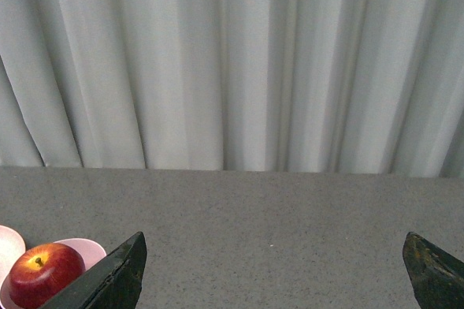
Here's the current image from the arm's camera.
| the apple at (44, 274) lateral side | left |
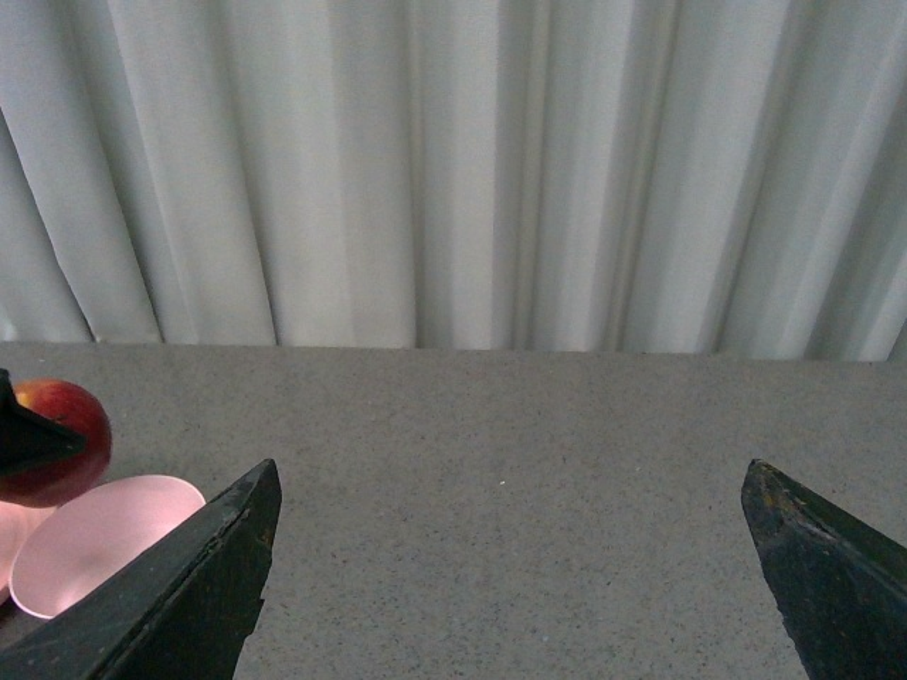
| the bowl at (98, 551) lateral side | left |
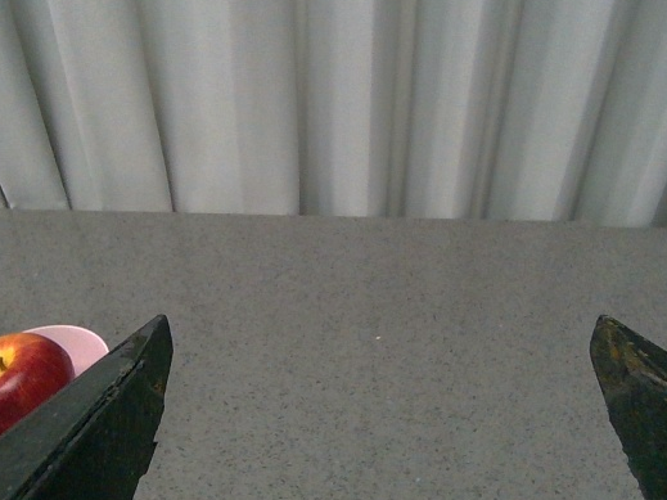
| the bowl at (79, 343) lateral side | left |
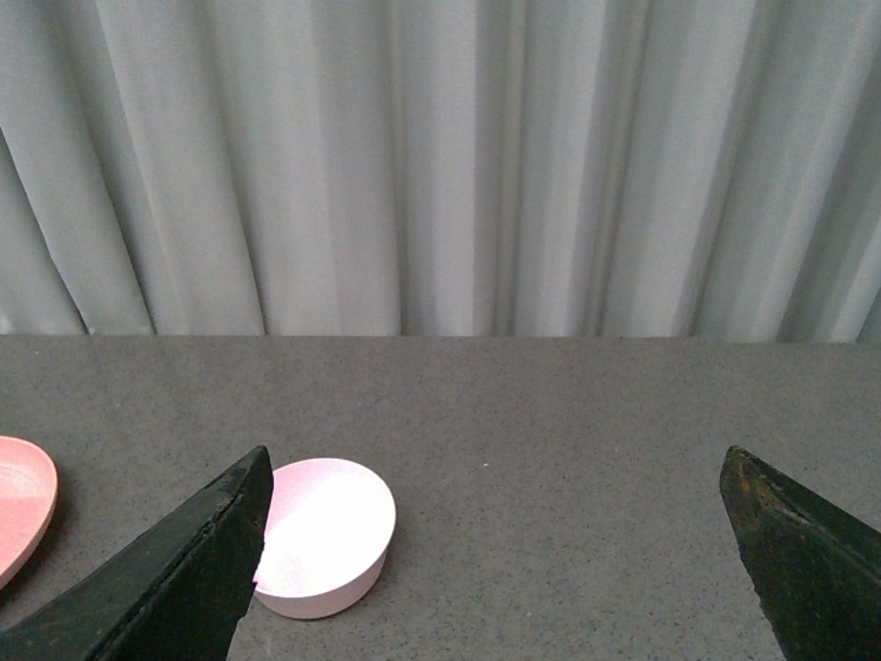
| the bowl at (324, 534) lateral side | left |
